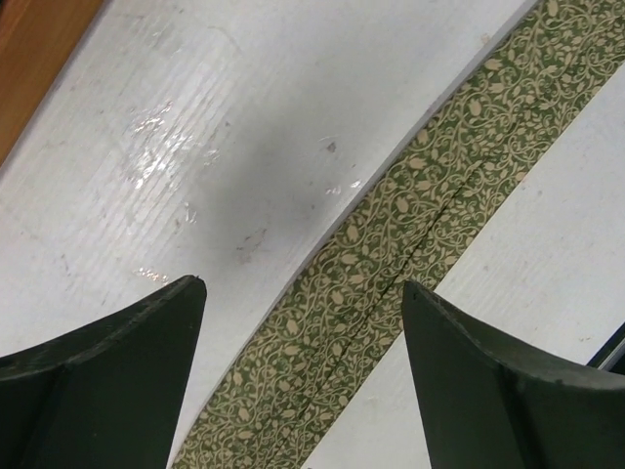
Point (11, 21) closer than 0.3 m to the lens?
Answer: yes
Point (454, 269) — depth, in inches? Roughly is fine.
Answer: Looks like 9 in.
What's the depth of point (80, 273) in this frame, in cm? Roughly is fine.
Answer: That's 21 cm.
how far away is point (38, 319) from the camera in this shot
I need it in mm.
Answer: Its depth is about 212 mm.
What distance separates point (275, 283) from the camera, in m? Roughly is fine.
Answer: About 0.23 m from the camera.
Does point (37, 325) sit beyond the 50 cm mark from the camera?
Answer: no
